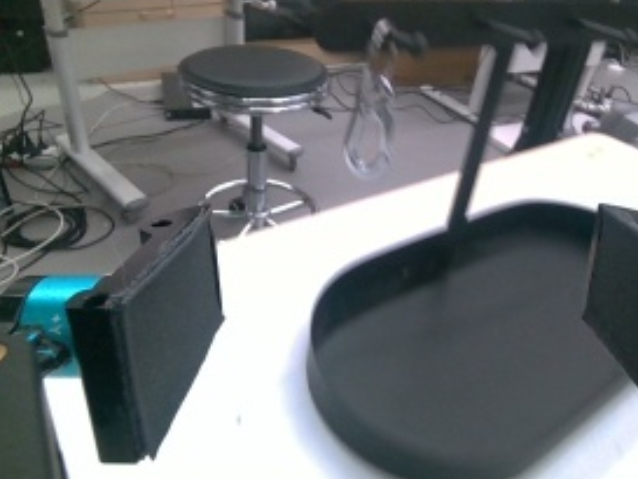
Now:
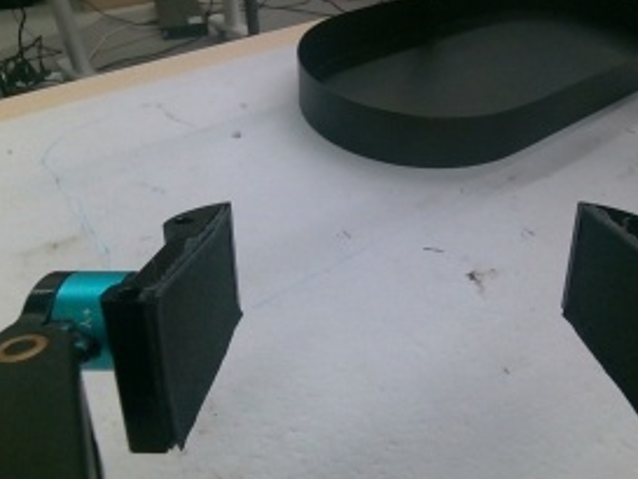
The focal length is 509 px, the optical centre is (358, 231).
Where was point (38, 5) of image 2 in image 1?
[46, 73]
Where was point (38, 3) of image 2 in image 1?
[46, 71]
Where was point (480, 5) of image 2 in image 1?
[493, 231]
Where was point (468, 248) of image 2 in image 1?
out of view
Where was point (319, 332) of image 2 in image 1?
out of view
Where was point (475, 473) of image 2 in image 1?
out of view
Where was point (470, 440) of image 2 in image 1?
out of view
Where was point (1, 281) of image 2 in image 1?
out of view
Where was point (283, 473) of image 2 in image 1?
out of view
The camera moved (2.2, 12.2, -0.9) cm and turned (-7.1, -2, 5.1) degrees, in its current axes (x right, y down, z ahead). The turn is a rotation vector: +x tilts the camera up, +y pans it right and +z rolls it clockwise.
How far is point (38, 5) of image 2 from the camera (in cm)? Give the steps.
In image 1: (46, 73)
Lens distortion: small
Corrected for the turn = (46, 73) rotated by (7.1, 2, -5.1) degrees = (41, 34)
Disparity in y = 34 − 5 = 29 px
Pixels from centre = 34 − 231 = -197 px
Depth = (focal length × move down − pixels from centre × move ahead) ÷ disparity = (509 × 12.2 − (-197) × (-0.9)) ÷ 29 = (6209.8 − 177.3) ÷ 29 = 6032.5 ÷ 29 = 208.0 cm
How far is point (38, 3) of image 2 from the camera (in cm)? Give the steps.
In image 1: (46, 71)
Lens distortion: small
Corrected for the turn = (46, 71) rotated by (7.1, 2, -5.1) degrees = (41, 32)
Disparity in y = 32 − 3 = 29 px
Pixels from centre = 32 − 231 = -199 px
Depth = (focal length × move down − pixels from centre × move ahead) ÷ disparity = (509 × 12.2 − (-199) × (-0.9)) ÷ 29 = (6209.8 − 179.1) ÷ 29 = 6030.7 ÷ 29 = 208.0 cm
